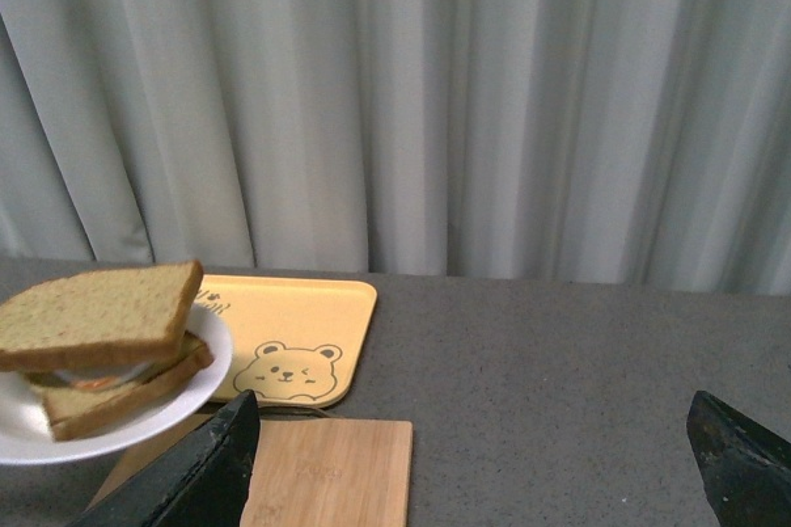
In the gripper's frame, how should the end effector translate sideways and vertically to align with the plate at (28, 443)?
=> left: 278 mm, down: 201 mm
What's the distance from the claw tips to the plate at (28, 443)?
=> ~386 mm
